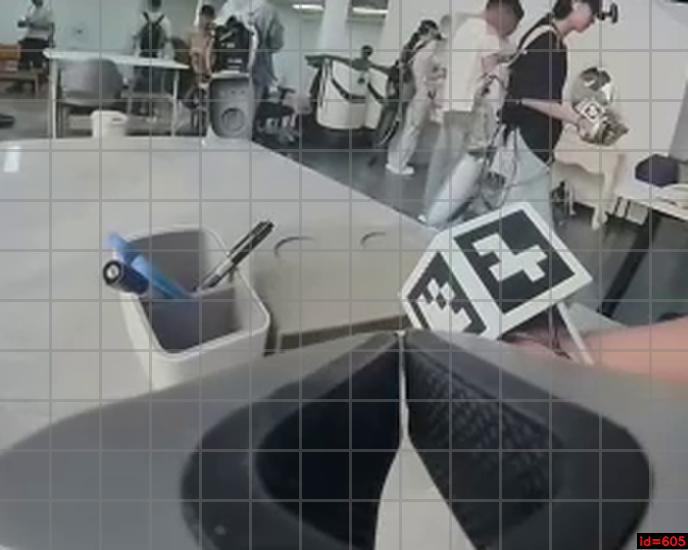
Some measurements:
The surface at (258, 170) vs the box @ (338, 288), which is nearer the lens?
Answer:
The box @ (338, 288)
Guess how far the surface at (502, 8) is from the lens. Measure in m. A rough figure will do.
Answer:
1.78 meters
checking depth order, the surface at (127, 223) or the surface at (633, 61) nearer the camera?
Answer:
The surface at (127, 223)
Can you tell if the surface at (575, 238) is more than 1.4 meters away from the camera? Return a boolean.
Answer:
True
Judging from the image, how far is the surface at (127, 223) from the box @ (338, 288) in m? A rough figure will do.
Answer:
0.35 meters
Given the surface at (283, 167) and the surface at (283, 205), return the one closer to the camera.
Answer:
The surface at (283, 205)
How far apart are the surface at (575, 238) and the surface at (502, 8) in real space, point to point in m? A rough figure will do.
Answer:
1.92 meters
